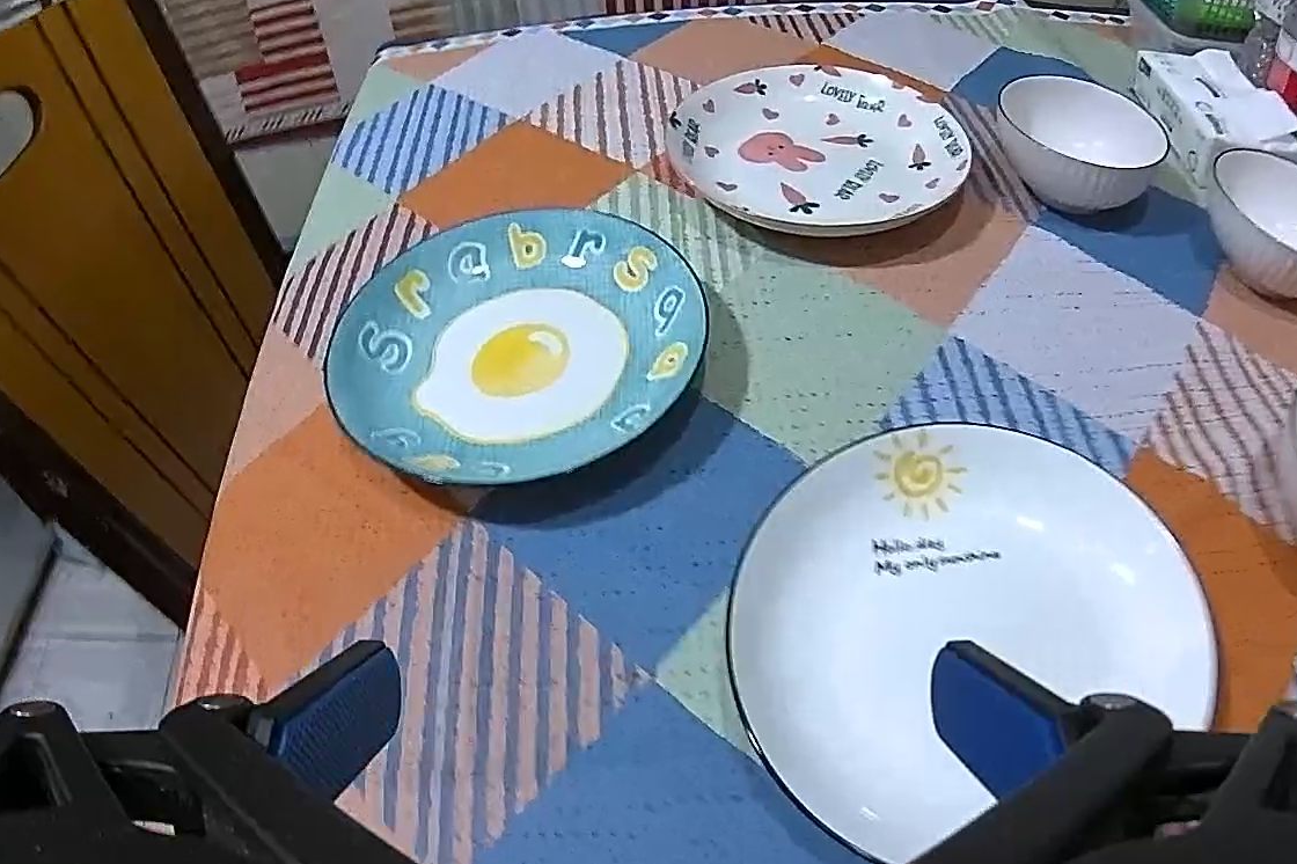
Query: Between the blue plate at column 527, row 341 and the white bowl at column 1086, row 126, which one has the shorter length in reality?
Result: The white bowl
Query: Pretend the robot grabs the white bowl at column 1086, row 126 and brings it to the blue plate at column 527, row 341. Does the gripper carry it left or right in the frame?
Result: Left
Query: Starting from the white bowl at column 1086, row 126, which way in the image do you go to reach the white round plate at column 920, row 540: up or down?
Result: Down
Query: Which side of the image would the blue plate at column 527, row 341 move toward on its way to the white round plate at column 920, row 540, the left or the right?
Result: Right
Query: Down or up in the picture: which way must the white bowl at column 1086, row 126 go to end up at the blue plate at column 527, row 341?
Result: Down
